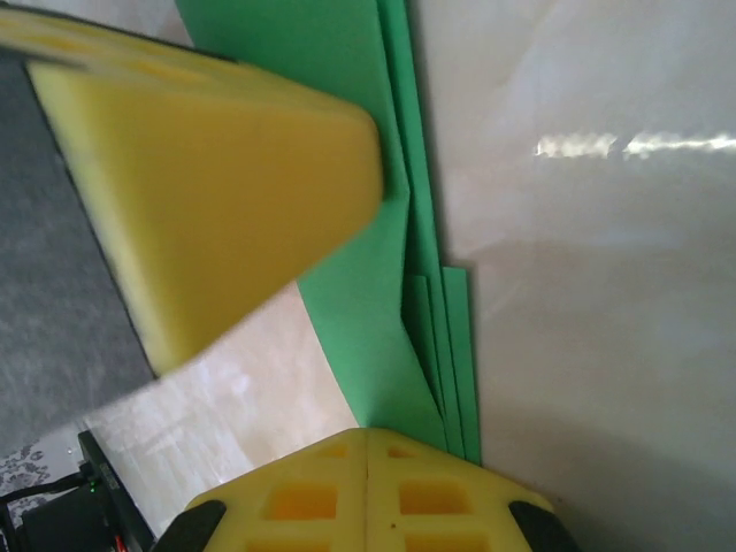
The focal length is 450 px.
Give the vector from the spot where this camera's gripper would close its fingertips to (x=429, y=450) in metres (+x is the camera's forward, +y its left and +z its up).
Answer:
(-0.014, -0.010, 0.006)

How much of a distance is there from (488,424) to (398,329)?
21 mm

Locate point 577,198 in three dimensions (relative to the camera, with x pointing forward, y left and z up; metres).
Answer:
(0.054, -0.025, 0.010)

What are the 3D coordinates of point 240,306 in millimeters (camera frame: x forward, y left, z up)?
(49, 14, -3)

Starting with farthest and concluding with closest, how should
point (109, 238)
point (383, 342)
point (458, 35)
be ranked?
point (383, 342)
point (458, 35)
point (109, 238)

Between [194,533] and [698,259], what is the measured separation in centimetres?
6.6

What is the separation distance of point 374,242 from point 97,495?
16.84 inches

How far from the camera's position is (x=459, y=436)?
0.08 m

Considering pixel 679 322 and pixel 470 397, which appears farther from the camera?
pixel 470 397

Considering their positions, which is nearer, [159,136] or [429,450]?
[159,136]

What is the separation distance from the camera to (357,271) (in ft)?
0.27

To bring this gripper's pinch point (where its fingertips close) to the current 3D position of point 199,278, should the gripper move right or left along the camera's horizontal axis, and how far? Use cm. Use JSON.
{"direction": "left", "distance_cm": 1.7}

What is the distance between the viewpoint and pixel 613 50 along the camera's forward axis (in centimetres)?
4.8

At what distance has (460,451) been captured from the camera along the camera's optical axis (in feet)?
0.25

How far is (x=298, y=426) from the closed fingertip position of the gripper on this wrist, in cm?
3.2

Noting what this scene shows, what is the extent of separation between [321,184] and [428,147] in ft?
0.07

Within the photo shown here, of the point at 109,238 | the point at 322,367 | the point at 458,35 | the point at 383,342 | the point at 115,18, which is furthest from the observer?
the point at 115,18

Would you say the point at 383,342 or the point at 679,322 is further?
the point at 383,342

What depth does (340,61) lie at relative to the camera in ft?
0.22

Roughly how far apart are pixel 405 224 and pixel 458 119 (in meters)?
0.02

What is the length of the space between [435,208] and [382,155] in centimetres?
1.1

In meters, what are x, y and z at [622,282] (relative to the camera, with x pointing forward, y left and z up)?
(0.052, -0.030, 0.000)

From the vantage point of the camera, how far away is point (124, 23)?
0.14 meters

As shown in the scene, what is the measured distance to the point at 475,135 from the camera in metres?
0.06

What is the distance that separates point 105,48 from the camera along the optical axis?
51mm

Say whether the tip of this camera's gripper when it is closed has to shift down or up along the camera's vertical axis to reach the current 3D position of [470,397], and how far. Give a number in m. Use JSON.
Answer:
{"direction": "up", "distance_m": 0.017}

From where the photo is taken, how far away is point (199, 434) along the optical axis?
18.2 centimetres
